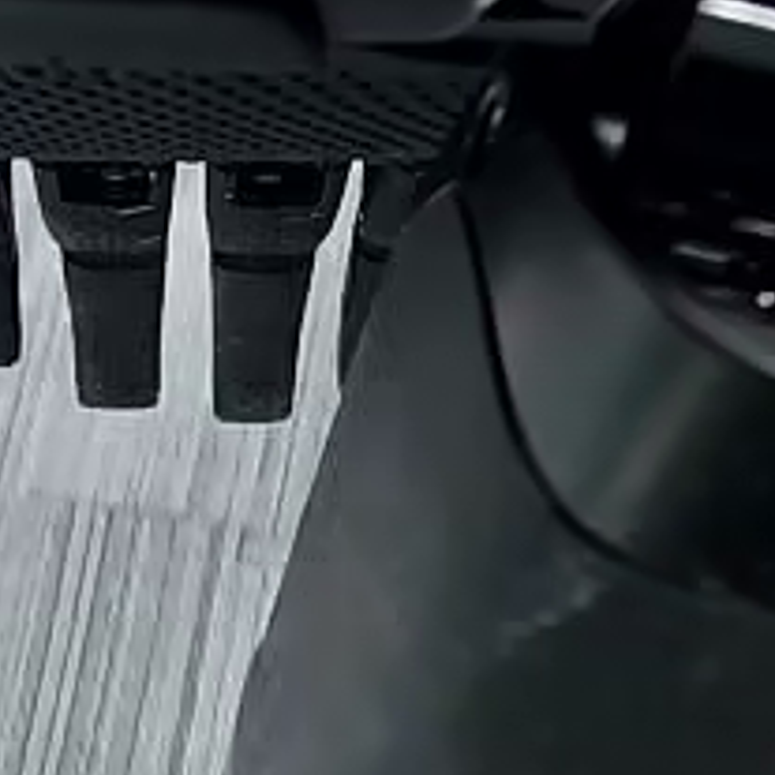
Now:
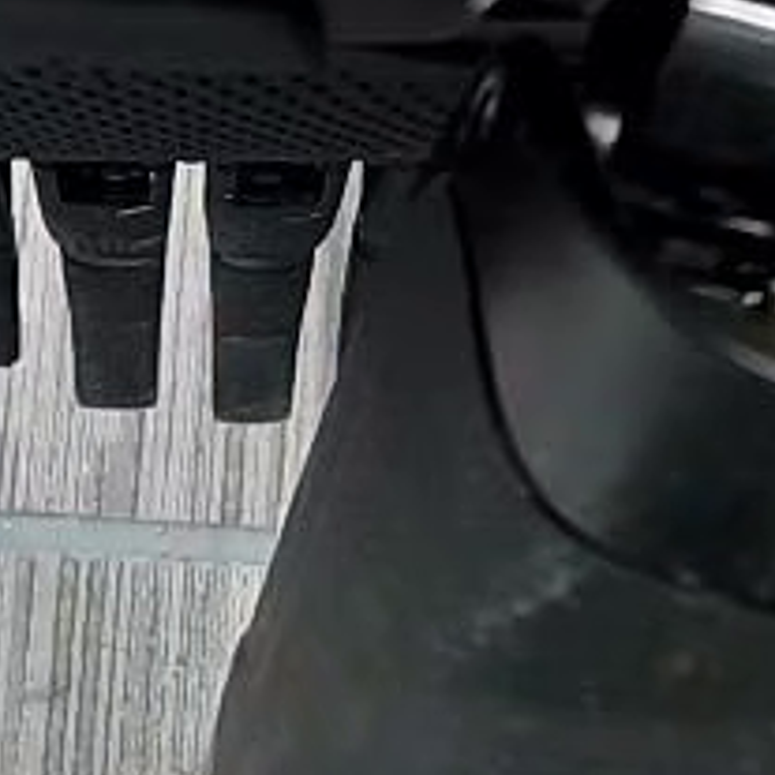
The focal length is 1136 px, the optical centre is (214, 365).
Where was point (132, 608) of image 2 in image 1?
hidden
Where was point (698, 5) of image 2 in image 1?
on the gripper
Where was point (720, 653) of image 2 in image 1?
on the gripper
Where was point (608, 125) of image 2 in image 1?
on the gripper
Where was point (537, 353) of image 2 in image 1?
on the gripper
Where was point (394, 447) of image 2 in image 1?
on the gripper
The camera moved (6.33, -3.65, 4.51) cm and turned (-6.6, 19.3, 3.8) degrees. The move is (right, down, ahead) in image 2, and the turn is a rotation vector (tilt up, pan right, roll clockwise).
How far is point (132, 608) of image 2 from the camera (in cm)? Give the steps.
In image 1: hidden, so can't triangulate
Depth ≈ 56.4 cm
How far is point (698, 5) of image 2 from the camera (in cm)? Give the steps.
In image 1: it moves with the camera, so can't triangulate
Depth ≈ 5.5 cm
